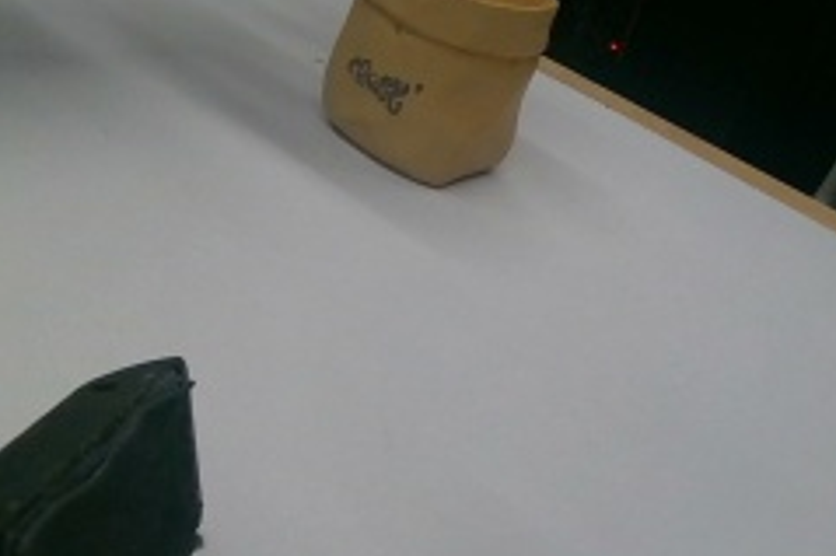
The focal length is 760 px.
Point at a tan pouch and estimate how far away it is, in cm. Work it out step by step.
Pixel: (435, 57)
Opposite edges: (344, 28), (524, 97)
Span in pixels = sqrt((524 - 344)**2 + (97 - 28)**2) = 193 px
Actual span ~ 7.7 cm
Distance = focal length * actual span / span in pixels = 760 * 7.7 / 193 = 30.3 cm
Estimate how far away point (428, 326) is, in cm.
24.2
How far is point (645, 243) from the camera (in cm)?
33.3
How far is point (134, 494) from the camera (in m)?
0.075
